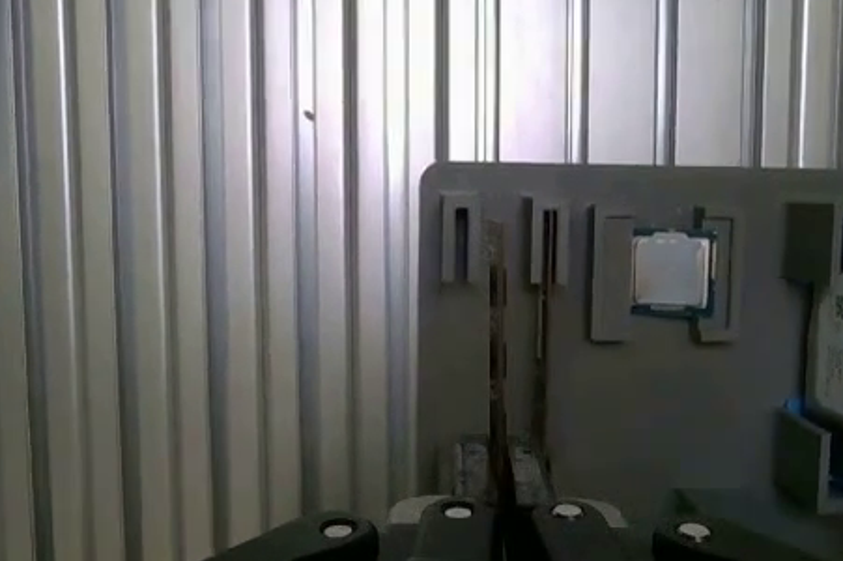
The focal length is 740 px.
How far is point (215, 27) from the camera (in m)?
0.316
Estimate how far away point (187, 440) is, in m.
0.327
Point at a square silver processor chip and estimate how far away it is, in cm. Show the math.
Position in the image: (671, 258)
Endpoints: (632, 273), (713, 273)
Size in pixels = 713 − 632 = 81 px
Actual size ≈ 3.3 cm
Distance from the camera = focal length × actual size ÷ size in pixels = 740 × 3.3 ÷ 81 = 30.1 cm
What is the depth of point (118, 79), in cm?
31.5
